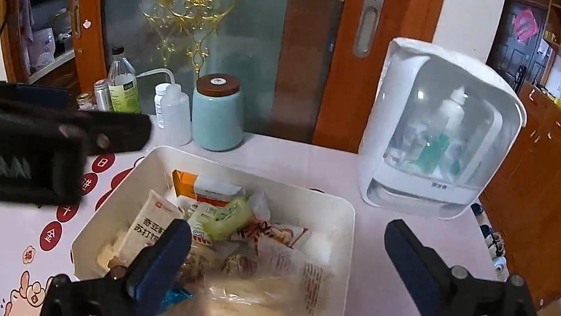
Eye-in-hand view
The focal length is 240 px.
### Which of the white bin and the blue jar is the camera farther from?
The blue jar

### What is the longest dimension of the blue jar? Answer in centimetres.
16.0 cm

